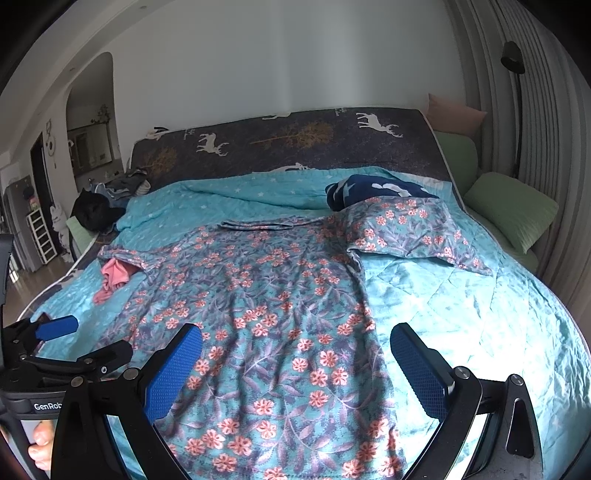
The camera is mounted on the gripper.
What's the depth of the turquoise quilt at (462, 314) in this frame?
(A) 398 mm (B) 624 mm (C) 253 mm (D) 161 mm
=> C
I wonder if the pink garment at (113, 277) is further away from the camera than the floral teal shirt at (273, 295).
(A) No (B) Yes
=> B
What's the range from the camera to point (206, 258)?
(A) 429 mm (B) 1247 mm (C) 874 mm (D) 613 mm
=> A
Which object has the greater depth, point (345, 118) or point (339, 285)?
(A) point (345, 118) (B) point (339, 285)
=> A
